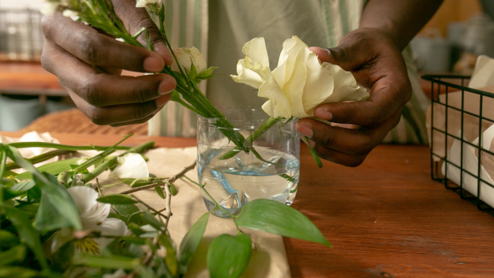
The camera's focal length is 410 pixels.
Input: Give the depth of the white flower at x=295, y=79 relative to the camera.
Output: 29.7 cm
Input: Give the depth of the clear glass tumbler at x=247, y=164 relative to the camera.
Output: 34.0 cm
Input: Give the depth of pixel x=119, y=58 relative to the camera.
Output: 29.6 cm
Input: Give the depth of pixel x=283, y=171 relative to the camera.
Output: 33.9 cm
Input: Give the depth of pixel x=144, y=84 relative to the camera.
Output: 30.5 cm
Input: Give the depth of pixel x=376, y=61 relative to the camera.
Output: 39.9 cm
